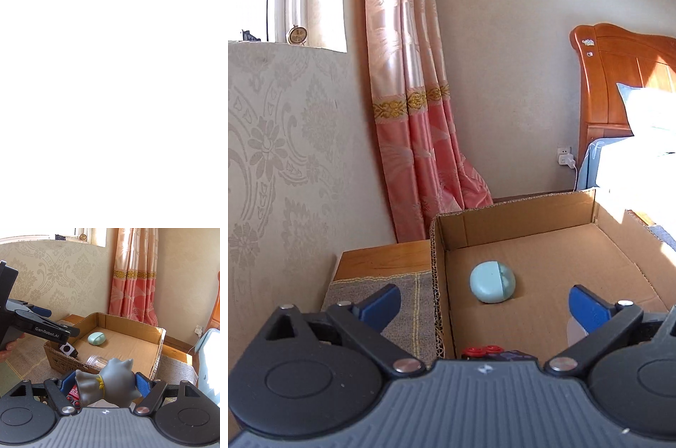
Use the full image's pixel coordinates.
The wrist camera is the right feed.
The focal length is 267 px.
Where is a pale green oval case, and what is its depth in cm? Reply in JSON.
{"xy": [493, 282], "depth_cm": 28.9}
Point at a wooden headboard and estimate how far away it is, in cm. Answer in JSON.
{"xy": [659, 81], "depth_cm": 110.3}
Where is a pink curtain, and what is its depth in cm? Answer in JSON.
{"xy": [417, 127], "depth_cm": 71.5}
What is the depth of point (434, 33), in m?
0.770
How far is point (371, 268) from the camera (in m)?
0.373
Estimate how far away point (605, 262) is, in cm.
32.9
